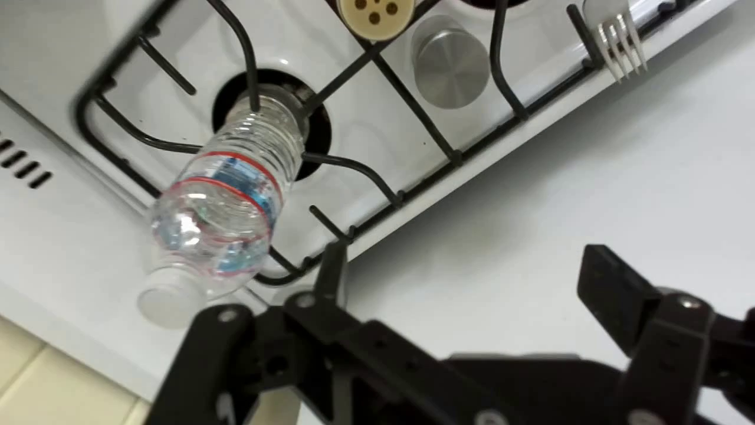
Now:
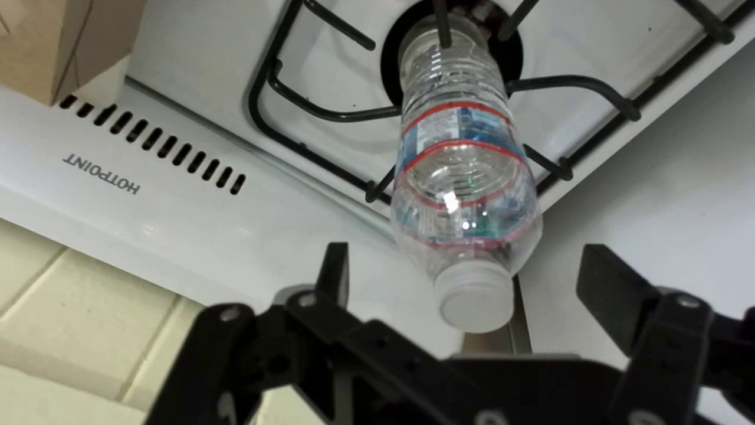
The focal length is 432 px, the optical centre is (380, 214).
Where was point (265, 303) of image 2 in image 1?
[28, 298]
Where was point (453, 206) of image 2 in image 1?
[189, 227]
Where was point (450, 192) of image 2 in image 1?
[189, 216]
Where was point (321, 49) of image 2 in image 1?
[160, 83]
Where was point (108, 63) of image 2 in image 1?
out of view
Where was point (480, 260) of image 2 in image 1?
[186, 271]
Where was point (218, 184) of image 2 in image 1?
[17, 174]
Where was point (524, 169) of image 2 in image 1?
[258, 213]
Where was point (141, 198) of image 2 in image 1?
out of view
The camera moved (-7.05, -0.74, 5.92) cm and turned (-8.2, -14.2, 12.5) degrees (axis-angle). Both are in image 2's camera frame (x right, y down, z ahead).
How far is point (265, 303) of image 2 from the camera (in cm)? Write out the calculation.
Same point in image 1: (28, 298)
Lens distortion: small
Corrected for the turn = (28, 298) rotated by (8.2, 14.2, -12.5) degrees = (199, 280)
Disparity in x = 199 - 265 = -66 px
Pixels from centre = 199 - 380 = -181 px
Depth = (focal length * move right - pixels from centre * move ahead) / disparity = (432 * (-7.05) - (-181) * 5.92) / (-66) = (-3045.6 - (-1071.52)) / (-66) = -1974.08 / (-66) = 29.9 cm
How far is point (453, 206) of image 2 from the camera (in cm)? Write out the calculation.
Same point in image 1: (189, 227)
Lens distortion: small
Corrected for the turn = (189, 227) rotated by (8.2, 14.2, -12.5) degrees = (306, 194)
Disparity in x = 306 - 453 = -147 px
Pixels from centre = 306 - 380 = -74 px
Depth = (focal length * move right - pixels from centre * move ahead) / disparity = (432 * (-7.05) - (-74) * 5.92) / (-147) = (-3045.6 - (-438.08)) / (-147) = -2607.52 / (-147) = 17.7 cm
